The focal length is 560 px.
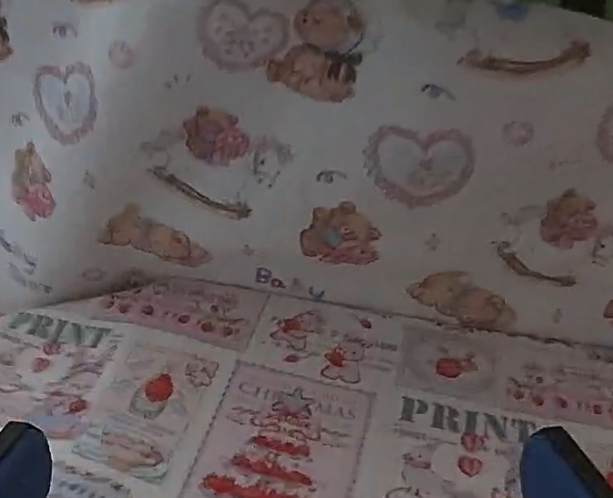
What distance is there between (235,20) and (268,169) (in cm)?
5.5

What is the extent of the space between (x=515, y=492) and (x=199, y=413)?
0.387 ft

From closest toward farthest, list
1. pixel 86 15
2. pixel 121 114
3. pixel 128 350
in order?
pixel 86 15 < pixel 121 114 < pixel 128 350

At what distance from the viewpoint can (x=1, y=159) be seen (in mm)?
216

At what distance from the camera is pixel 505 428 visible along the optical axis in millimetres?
195

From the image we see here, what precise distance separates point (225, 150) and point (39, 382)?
0.120 m

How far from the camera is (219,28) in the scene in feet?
0.545

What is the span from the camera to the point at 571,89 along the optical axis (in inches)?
6.20

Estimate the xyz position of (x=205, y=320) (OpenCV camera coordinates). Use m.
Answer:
(-0.042, 0.030, 0.230)

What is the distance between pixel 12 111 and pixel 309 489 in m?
0.184

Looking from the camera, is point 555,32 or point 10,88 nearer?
point 555,32

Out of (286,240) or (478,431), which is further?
(286,240)

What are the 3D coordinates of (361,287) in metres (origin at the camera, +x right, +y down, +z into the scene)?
(0.022, 0.015, 0.226)

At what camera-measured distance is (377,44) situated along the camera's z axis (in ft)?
0.530

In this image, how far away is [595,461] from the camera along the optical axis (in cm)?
18.3

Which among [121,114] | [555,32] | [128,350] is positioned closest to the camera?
[555,32]

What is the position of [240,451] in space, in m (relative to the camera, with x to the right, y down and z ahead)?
(-0.023, 0.070, 0.184)

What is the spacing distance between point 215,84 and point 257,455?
127 mm

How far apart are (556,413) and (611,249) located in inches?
2.68

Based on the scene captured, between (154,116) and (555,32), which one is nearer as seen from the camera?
(555,32)

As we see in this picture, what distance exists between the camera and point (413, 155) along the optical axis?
7.23 inches

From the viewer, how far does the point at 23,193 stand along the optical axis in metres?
0.220

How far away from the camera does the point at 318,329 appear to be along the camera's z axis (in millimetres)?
230
